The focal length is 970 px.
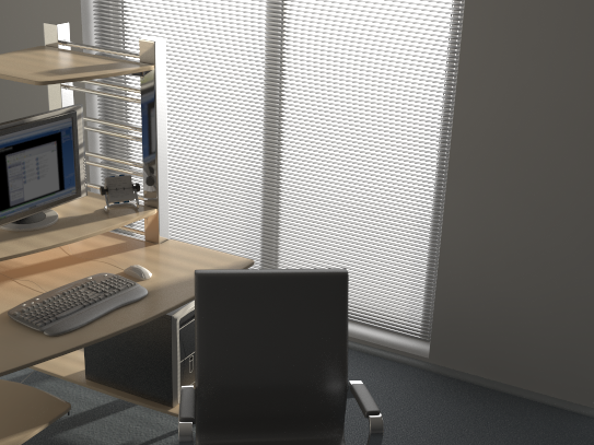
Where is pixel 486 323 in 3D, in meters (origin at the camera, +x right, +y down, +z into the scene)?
(0.87, 0.46, 4.40)

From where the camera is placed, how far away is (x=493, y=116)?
13.4 ft

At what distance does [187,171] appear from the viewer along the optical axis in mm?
5037

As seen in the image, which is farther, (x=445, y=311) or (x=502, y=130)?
(x=445, y=311)

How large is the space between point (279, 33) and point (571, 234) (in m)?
1.63

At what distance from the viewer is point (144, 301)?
3554 mm

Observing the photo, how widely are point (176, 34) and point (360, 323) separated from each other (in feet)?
5.51

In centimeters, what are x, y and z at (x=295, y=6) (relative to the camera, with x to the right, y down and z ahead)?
(0, -98, 445)

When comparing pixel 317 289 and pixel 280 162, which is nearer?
pixel 317 289

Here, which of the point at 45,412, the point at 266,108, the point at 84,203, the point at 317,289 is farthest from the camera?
the point at 266,108

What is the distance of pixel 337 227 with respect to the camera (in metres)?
4.70

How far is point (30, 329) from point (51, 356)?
201 mm

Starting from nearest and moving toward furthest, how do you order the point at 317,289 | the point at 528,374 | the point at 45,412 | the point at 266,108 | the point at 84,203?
the point at 317,289 < the point at 45,412 < the point at 84,203 < the point at 528,374 < the point at 266,108

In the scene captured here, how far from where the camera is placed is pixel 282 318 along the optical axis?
3.07m

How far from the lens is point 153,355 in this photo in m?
3.94

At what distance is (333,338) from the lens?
3.08 m

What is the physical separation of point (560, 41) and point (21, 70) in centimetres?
207

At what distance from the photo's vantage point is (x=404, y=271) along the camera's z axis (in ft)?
15.1

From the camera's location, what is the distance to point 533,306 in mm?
4257

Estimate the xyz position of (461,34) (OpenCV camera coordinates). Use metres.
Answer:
(0.71, -0.81, 4.19)

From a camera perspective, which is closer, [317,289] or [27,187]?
[317,289]

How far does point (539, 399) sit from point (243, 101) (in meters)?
1.99

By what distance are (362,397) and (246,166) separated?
216cm
